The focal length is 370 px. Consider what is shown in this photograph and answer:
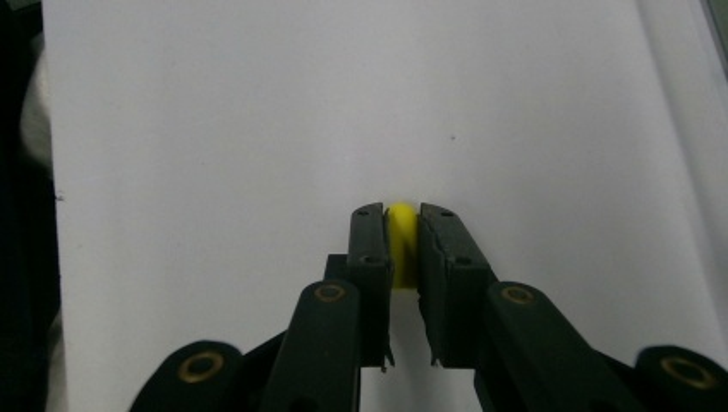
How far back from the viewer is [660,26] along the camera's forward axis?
0.117 m

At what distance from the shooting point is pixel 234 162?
122 millimetres

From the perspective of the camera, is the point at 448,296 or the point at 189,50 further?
the point at 189,50

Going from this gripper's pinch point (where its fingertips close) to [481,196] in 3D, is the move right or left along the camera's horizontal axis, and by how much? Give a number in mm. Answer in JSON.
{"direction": "right", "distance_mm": 27}

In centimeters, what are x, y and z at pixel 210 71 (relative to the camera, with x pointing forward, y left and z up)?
(12.7, 5.2, 4.6)

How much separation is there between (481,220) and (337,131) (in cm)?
5.3

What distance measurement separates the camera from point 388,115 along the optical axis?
0.392 ft

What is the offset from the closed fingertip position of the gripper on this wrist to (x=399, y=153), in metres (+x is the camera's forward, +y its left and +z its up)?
(0.005, -0.002, 0.023)

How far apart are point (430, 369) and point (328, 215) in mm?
55

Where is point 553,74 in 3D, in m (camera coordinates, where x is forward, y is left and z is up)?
(0.117, -0.060, 0.041)

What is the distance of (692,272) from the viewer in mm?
106

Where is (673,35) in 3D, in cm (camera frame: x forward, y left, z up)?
(11.6, -9.7, 5.3)

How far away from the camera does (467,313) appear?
7.0 cm

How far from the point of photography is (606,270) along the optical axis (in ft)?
0.355

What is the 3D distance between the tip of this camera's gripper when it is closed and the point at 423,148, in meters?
0.027

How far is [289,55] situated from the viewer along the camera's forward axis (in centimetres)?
12.5

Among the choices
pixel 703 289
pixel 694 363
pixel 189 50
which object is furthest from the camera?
pixel 189 50

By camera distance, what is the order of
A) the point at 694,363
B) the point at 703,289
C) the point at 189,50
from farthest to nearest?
the point at 189,50
the point at 703,289
the point at 694,363

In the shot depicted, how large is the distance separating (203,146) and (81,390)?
0.086 meters

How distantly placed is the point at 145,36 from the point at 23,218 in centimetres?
12.7

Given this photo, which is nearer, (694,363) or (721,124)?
(694,363)

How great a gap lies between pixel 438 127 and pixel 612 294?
2.77 inches

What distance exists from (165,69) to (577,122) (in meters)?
0.137

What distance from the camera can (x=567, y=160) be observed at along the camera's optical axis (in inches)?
4.46

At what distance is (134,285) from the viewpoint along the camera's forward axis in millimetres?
119

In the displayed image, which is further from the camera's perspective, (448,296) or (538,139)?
(538,139)

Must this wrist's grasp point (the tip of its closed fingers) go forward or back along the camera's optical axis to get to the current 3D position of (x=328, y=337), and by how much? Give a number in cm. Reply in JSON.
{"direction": "back", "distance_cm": 5.7}
